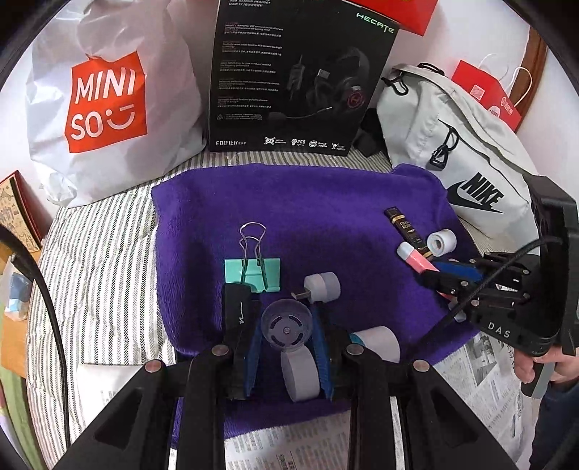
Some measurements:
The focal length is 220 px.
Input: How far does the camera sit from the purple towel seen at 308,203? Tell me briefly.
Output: Somewhere near 9.0 inches.
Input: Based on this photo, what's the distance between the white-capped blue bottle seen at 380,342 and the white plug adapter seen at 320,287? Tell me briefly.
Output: That's roughly 2.3 inches.
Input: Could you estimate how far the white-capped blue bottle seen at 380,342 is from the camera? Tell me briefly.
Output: That's 5.0 inches.
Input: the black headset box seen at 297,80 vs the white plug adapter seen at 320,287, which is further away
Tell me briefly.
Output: The black headset box sits farther back.
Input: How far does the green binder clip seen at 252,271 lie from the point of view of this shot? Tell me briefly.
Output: Roughly 6.3 inches from the viewpoint.
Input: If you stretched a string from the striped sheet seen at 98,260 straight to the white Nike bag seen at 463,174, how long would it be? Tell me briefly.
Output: Roughly 18.6 inches in a straight line.
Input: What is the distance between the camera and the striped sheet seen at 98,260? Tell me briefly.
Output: The camera is 6.2 inches from the striped sheet seen at 98,260.
